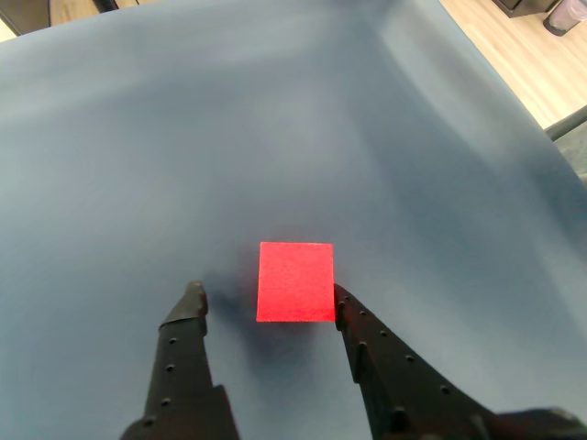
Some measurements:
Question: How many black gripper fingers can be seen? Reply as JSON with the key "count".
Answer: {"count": 2}

Question: Ranking the spot at pixel (183, 288) and the spot at pixel (470, 50) by distance from the camera, which comes out farther?
Answer: The spot at pixel (470, 50).

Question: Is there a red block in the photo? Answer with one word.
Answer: Yes

Question: What's the depth to the spot at pixel (251, 328)?
Answer: 162 millimetres.

Question: Tell me how far into the scene the red cube near (295, 281) sits, measured from the camera.
Answer: 136 millimetres.

Question: Depth of the spot at pixel (418, 347) from the viewer?
Answer: 163 millimetres.

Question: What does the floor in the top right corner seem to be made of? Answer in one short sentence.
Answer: It seems to be made of light wood or a wood-look material.

